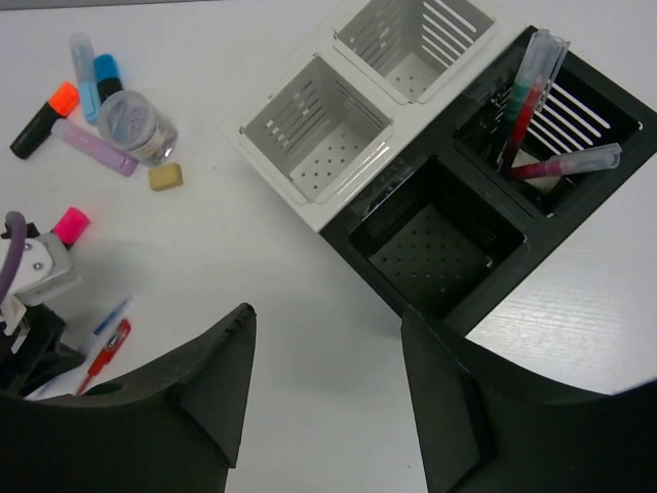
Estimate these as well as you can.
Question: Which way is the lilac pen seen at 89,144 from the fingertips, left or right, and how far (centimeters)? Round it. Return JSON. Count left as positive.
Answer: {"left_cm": 27}

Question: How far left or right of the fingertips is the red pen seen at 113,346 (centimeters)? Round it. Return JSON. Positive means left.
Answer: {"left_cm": 22}

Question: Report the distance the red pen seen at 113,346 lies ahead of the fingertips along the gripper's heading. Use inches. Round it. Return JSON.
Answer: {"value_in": 5}

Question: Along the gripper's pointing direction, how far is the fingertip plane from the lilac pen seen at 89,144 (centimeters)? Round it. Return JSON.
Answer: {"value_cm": 30}

